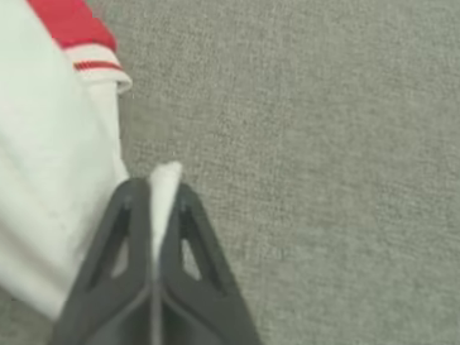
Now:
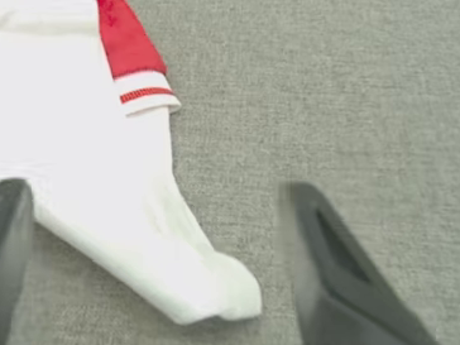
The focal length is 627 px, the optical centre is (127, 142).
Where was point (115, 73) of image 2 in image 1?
moved
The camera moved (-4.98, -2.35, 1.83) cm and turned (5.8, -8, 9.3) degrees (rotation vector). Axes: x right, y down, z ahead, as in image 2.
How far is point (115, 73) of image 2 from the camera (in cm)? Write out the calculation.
Match in image 1: it moved, so can't triangulate
Depth ≈ 21.1 cm
